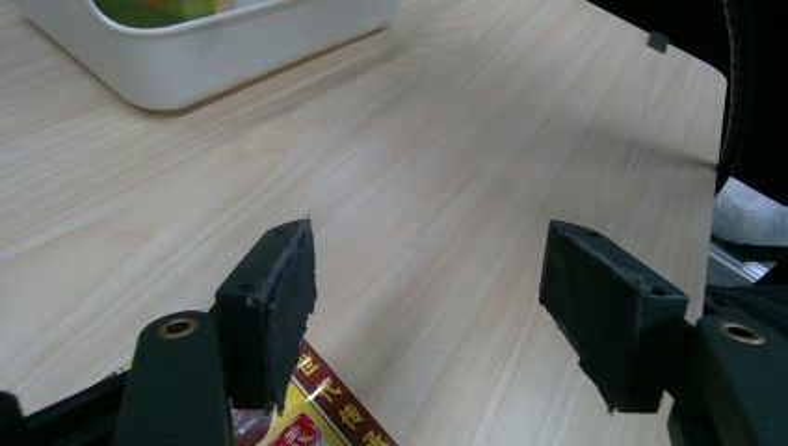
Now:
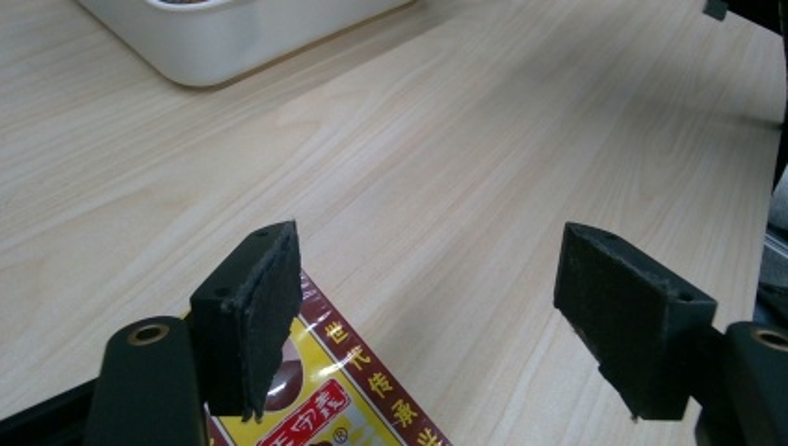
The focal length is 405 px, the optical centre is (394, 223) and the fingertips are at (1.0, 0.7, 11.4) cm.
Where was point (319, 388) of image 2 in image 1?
[289, 423]
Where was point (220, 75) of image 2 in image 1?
[185, 99]
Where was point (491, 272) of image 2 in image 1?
[459, 296]
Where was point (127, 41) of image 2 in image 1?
[86, 65]
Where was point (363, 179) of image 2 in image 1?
[331, 206]
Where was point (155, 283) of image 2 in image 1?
[114, 318]
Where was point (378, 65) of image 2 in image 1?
[345, 92]
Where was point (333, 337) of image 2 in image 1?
[303, 369]
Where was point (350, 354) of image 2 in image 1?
[320, 386]
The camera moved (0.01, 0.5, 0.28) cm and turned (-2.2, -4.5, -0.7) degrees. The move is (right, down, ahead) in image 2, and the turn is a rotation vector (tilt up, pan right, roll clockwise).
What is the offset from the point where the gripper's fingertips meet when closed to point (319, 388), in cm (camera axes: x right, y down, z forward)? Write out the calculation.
In image 1: (289, 423)
Lens distortion: small
Without the rotation = (289, 423) rotated by (2.2, 4.5, 0.7) degrees = (322, 400)
Parallax in y = 400 - 388 = 12 px
Pixels from centre = 400 - 223 = 177 px
Depth = (focal length × move down - pixels from centre × move ahead) / parallax = (405 × 0.5 - 177 × 0.28) / 12 = (202.5 - 49.56) / 12 = 152.94 / 12 = 12.7 cm
Right of the camera = (x - centre x) × depth / focal length = (319 - 394) × 12.7 / 405 = -2.4 cm
Down from the camera = (y - centre y) × depth / focal length = (388 - 223) × 12.7 / 405 = 5.2 cm
From the fingertips = (right, down, depth) - fingertips = (-2.4, 5.2, 12.7) - (1.0, 0.7, 11.4) = (-3.4, 4.5, 1.3) cm
If I closed now, would that point be between the fingertips? no
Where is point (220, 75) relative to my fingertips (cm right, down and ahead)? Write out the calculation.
In image 1: (185, 99)
Lens distortion: small
Without the rotation = (185, 99) rotated by (2.2, 4.5, 0.7) degrees = (223, 84)
Parallax in y = 84 - 75 = 9 px, too small to triangulate
Estimated depth ≈ 20.9 cm
Right of the camera = (x - centre x) × depth / focal length = (220 - 394) × 20.9 / 405 = -9.0 cm
Down from the camera = (y - centre y) × depth / focal length = (75 - 223) × 20.9 / 405 = -7.6 cm
From the fingertips = (right, down, depth) - fingertips = (-9.0, -7.6, 20.9) - (1.0, 0.7, 11.4) = (-10.0, -8.3, 9.5) cm
If I closed now, would that point be between the fingertips? no
